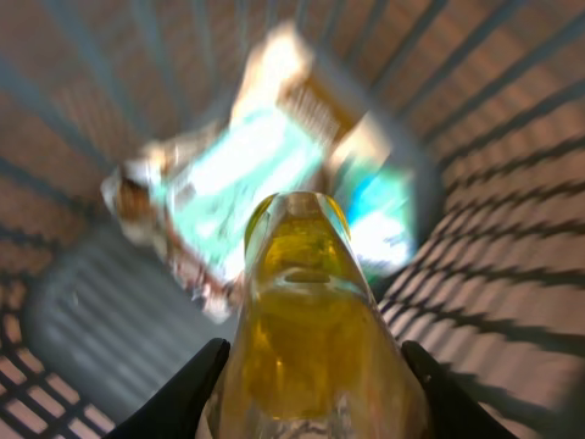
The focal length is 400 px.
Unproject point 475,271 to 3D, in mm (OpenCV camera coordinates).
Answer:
(127, 36, 268)

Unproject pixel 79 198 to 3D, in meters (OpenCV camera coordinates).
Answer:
(-0.155, -0.015, 0.296)

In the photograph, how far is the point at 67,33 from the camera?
0.19 meters

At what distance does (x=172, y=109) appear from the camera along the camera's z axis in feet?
1.03

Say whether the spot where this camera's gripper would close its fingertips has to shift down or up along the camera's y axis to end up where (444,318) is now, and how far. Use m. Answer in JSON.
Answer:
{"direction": "down", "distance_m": 0.033}

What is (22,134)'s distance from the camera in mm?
209

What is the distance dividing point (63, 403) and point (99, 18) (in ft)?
0.86

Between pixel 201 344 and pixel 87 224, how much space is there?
138 mm

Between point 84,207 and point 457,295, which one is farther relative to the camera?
point 84,207

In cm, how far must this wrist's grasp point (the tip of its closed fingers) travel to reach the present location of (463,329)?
17.6

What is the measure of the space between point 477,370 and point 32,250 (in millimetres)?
302

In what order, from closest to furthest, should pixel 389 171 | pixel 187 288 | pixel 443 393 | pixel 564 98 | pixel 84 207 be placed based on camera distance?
pixel 443 393 → pixel 564 98 → pixel 84 207 → pixel 187 288 → pixel 389 171

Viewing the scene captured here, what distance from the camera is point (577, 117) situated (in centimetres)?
25.1

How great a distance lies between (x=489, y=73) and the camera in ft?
0.94

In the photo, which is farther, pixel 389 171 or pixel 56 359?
pixel 389 171

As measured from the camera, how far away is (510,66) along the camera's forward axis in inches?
10.66

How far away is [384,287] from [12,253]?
291mm

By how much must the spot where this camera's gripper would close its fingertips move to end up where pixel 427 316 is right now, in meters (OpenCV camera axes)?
(0.092, 0.035, 0.183)

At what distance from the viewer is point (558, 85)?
0.25 meters

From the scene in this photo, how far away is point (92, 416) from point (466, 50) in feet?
1.28

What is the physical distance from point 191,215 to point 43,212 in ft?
0.32

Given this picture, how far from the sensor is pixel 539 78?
10.25 inches

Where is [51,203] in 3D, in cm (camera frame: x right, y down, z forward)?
(-16.1, -1.1, 27.2)

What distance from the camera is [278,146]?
0.33 metres

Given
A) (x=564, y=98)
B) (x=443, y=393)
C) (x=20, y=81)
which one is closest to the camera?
(x=443, y=393)

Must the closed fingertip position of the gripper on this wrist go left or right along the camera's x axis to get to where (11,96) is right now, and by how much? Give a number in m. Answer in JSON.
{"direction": "left", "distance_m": 0.134}

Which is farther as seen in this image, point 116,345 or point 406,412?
point 116,345
